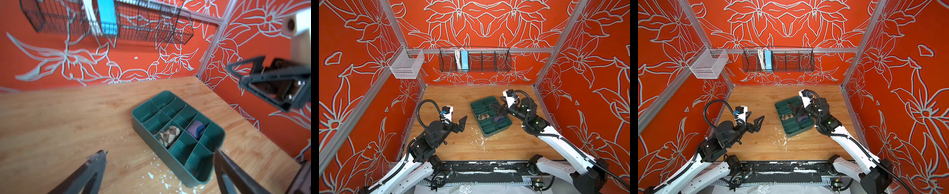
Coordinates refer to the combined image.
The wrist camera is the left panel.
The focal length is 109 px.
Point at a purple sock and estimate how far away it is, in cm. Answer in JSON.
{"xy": [196, 128], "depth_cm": 43.7}
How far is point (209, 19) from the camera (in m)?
0.673
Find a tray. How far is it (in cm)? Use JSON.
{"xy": [168, 157], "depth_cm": 33.5}
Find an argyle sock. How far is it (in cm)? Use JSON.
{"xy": [168, 135], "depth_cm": 38.0}
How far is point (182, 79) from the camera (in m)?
0.840
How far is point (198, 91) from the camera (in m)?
0.763
